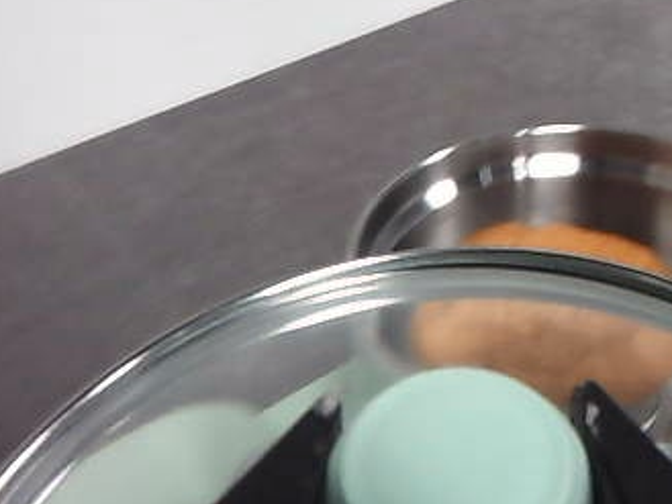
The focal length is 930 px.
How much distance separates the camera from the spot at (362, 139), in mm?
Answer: Approx. 611 mm.
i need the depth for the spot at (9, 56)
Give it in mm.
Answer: Approx. 579 mm.
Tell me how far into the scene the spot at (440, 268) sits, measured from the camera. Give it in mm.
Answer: Approx. 177 mm.
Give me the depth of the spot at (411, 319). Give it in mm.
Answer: Approx. 181 mm.
